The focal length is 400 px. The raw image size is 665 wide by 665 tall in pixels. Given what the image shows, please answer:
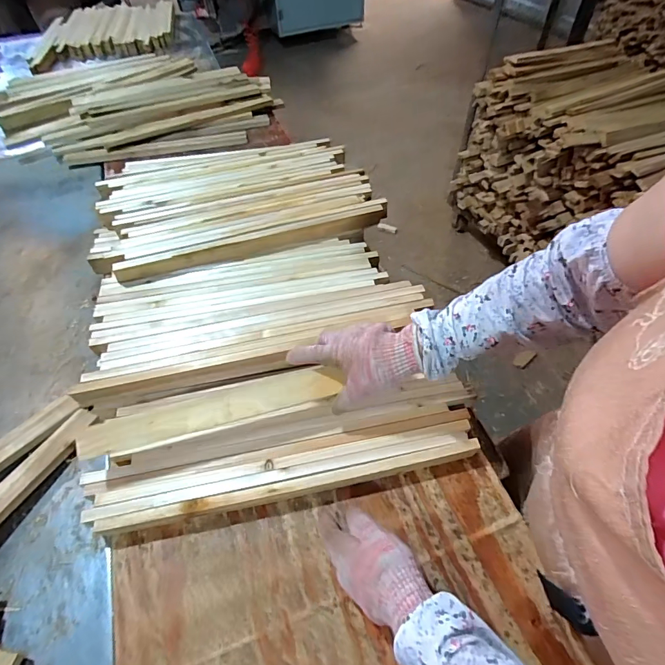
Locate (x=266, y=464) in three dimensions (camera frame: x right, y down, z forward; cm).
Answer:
(-8.6, 17.2, 52.5)

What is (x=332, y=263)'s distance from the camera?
0.75 metres

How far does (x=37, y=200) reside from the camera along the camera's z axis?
97.5 centimetres

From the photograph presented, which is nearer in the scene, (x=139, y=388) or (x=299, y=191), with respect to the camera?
(x=139, y=388)

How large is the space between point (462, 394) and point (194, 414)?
1.218ft

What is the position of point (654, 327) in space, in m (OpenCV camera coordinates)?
(0.184, -0.003, 0.231)

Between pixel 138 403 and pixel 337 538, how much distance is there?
0.33m

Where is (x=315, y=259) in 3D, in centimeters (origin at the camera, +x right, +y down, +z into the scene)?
(-3.2, -13.8, 76.0)

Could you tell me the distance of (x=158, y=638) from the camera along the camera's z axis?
44.2 centimetres

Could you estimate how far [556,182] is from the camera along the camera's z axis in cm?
129.0

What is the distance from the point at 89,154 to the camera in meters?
1.06

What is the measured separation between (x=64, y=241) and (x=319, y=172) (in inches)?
22.19

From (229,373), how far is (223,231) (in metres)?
0.30

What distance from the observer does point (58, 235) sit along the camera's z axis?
86.8cm

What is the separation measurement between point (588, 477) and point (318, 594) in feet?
1.27

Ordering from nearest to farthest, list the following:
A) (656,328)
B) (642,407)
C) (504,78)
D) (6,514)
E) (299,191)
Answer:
(642,407) < (656,328) < (6,514) < (299,191) < (504,78)

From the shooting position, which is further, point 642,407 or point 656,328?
point 656,328

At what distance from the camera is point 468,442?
54.1 cm

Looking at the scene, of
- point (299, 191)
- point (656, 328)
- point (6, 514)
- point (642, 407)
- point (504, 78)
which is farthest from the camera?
point (504, 78)

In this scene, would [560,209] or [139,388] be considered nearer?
[139,388]

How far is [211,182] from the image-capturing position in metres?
0.85

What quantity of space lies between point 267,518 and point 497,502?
30.3 cm

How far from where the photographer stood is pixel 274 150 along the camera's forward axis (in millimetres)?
930
